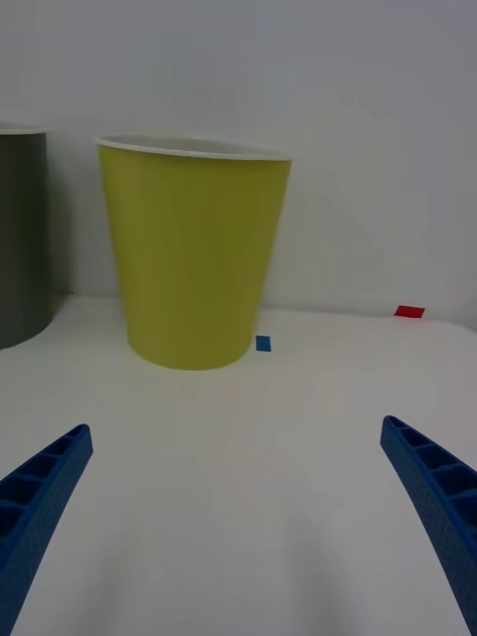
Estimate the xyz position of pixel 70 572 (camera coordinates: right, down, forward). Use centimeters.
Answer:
(-10.4, 15.9, 24.0)

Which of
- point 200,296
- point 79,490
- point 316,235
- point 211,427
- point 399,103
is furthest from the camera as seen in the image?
point 316,235

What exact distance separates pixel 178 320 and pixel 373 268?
12.81 inches

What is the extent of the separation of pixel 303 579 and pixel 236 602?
4.6 centimetres

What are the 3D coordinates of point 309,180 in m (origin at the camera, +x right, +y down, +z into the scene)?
(0.095, -0.183, 0.513)

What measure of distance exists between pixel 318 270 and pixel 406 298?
152 mm

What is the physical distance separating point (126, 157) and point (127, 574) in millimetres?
306

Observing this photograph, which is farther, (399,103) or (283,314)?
(283,314)

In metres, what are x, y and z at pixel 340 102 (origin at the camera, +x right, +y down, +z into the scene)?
(0.125, -0.261, 0.467)

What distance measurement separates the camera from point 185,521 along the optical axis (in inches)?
10.94

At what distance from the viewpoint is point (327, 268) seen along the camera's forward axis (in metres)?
0.577

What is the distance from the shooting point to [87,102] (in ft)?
1.506

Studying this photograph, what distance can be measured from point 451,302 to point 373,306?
125 millimetres

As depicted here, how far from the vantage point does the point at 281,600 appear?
23.8cm

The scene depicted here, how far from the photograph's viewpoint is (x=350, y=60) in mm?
445

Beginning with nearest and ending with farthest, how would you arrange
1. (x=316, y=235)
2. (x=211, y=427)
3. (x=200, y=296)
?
(x=211, y=427)
(x=200, y=296)
(x=316, y=235)

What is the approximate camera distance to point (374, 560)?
0.265 m

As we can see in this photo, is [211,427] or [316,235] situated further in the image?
[316,235]

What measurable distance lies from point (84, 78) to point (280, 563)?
523 millimetres

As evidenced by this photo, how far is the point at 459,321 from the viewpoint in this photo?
62.7cm

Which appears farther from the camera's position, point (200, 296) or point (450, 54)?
point (450, 54)

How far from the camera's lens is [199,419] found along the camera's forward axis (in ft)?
1.220

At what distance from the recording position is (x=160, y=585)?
0.239 metres
